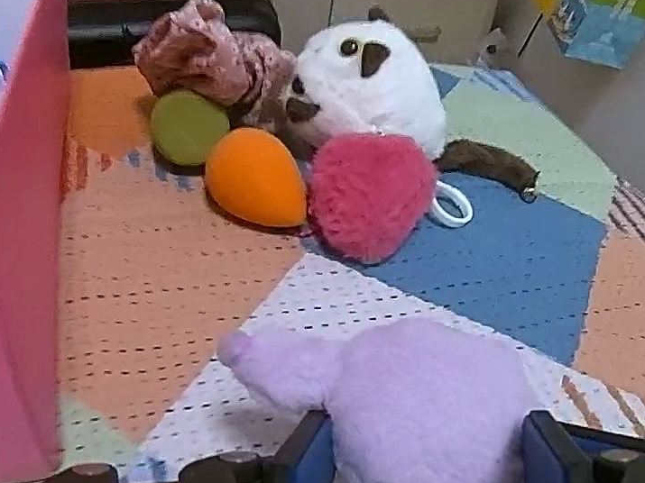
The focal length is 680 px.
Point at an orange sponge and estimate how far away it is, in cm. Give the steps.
Position in the image: (253, 178)
Edge pixels: (204, 176), (303, 180)
Size in the image = sqrt((303 - 204)^2 + (180 - 176)^2) = 99 px
Physical size: about 4.5 cm
Depth = focal length * physical size / size in the image = 680 * 4.5 / 99 = 30.9 cm
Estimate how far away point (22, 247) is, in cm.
16.9
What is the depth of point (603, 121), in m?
1.030
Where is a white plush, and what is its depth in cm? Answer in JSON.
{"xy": [380, 84], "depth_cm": 31.5}
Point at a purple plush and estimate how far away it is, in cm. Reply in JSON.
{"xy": [425, 426], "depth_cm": 14.6}
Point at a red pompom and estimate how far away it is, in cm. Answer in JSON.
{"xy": [373, 196], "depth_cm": 28.4}
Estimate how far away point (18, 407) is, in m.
0.154
